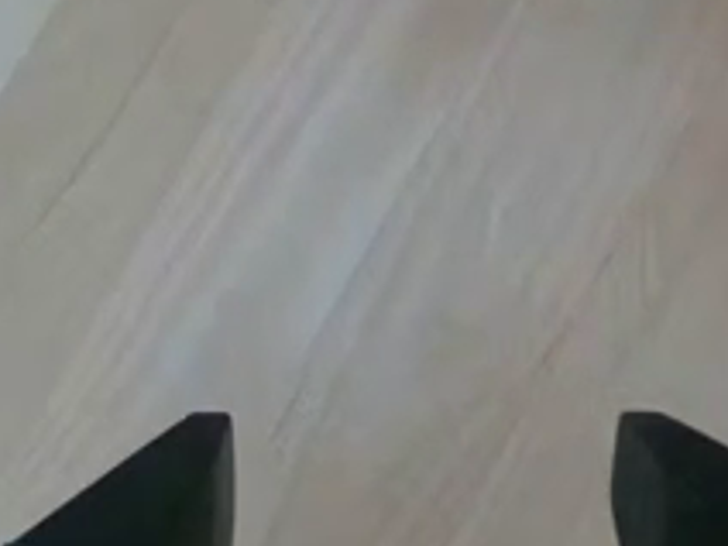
the depth at the point at (53, 163)? Roughly 0.255 m
What's the depth to the point at (42, 290)? Roughly 0.252 m
Depth estimate for the point at (461, 22), please. Roughly 0.252 m
Quick one: depth of the point at (331, 39)? Roughly 0.253 m
Can you estimate how far the point at (410, 444) is from the point at (42, 290)? Roughly 0.090 m
Give me the depth of the point at (461, 156). Roughly 0.248 m
How long would a straight line from the point at (331, 39) to the point at (53, 163) be? Roughly 0.070 m
What's the distance to the point at (410, 444) from the camera position? Roughly 0.241 m
